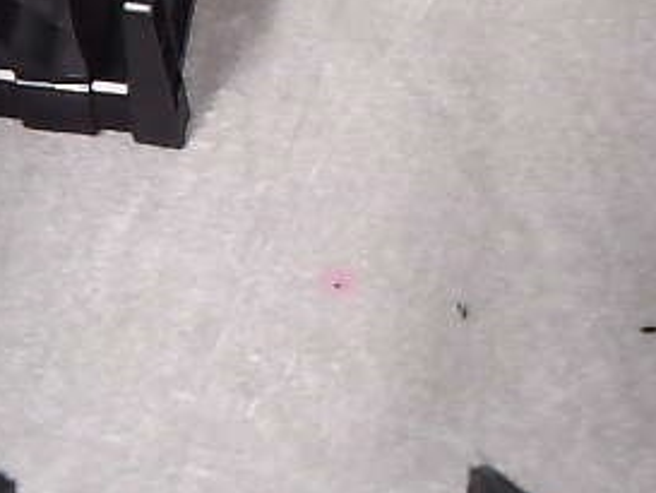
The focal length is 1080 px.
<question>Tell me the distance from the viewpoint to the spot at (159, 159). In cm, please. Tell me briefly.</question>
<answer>34 cm, roughly.</answer>
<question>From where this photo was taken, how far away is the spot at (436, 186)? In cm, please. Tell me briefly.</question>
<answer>Somewhere near 34 cm.</answer>
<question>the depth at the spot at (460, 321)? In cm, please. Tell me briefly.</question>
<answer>About 32 cm from the camera.</answer>
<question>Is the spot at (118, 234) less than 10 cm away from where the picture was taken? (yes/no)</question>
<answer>No</answer>
